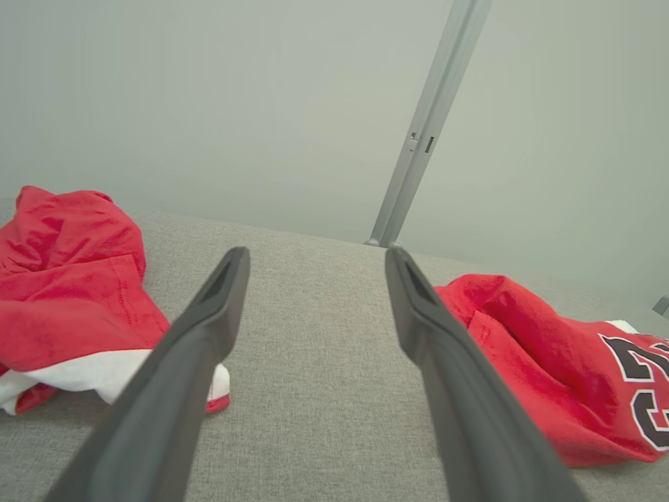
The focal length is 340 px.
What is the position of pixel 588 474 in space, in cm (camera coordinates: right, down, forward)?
(18.4, 16.2, 25.8)

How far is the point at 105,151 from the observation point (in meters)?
0.630

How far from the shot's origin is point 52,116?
0.581 meters

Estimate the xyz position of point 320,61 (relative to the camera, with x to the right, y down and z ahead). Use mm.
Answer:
(-26, -354, 623)

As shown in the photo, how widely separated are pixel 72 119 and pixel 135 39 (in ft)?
0.645

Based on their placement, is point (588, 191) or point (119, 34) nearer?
point (119, 34)

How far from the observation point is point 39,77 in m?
0.545

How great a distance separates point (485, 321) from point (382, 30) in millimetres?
550

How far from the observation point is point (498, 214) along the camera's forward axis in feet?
2.876

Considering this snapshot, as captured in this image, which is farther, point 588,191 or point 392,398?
point 588,191

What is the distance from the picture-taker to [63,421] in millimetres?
180

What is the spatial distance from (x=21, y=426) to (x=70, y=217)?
163 mm

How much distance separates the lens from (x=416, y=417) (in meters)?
0.256

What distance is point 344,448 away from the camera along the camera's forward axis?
8.70 inches

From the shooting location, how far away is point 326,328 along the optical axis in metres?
0.307

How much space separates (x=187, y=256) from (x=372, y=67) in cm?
51.6

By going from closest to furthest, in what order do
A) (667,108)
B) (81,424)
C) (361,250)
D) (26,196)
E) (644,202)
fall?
(81,424), (26,196), (361,250), (667,108), (644,202)
